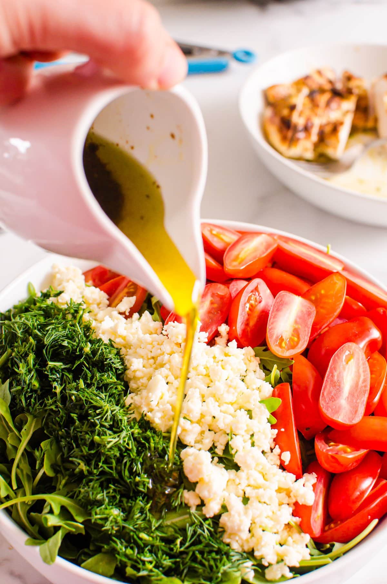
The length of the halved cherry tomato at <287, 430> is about 4cm.
